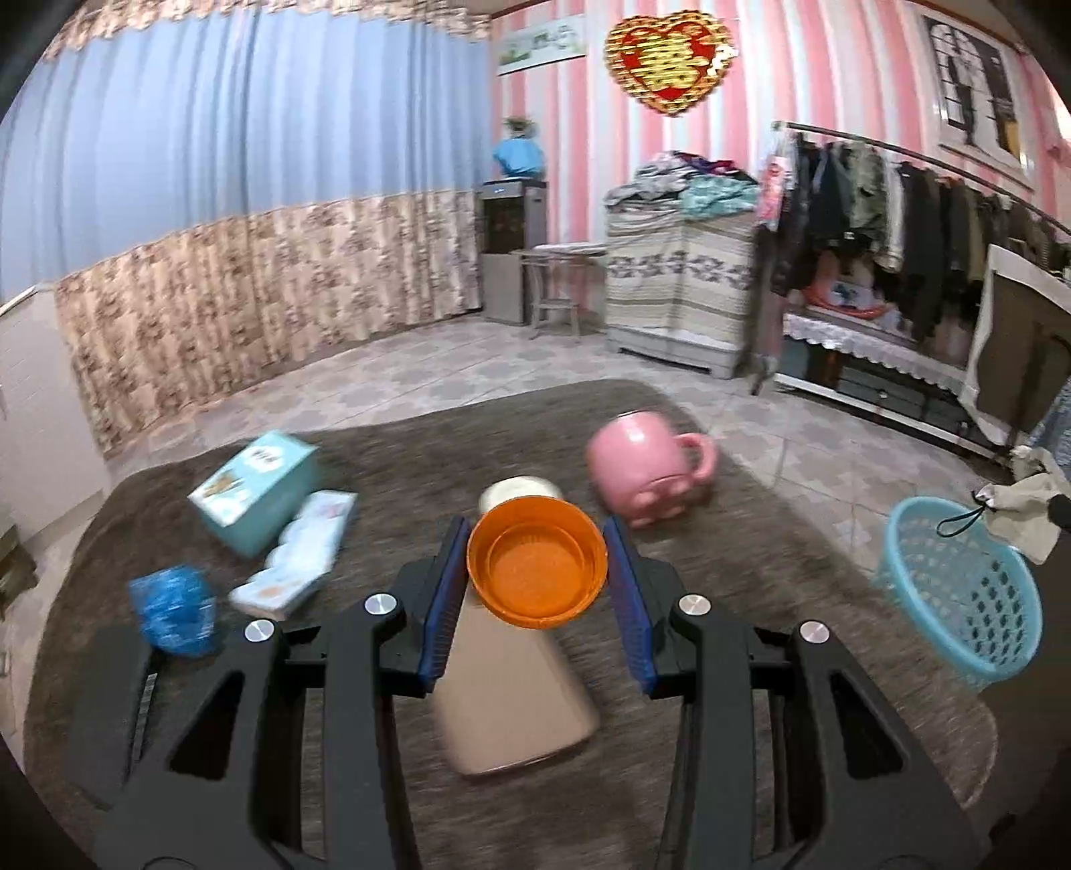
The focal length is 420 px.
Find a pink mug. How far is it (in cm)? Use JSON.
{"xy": [643, 469], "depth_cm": 29.8}
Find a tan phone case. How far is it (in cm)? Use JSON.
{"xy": [516, 703], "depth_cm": 18.9}
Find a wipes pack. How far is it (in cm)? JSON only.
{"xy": [302, 563], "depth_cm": 27.1}
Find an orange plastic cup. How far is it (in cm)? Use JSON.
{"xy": [537, 571], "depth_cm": 11.5}
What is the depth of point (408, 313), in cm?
268.6
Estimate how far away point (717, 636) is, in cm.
6.3
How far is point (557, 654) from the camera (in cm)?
21.8
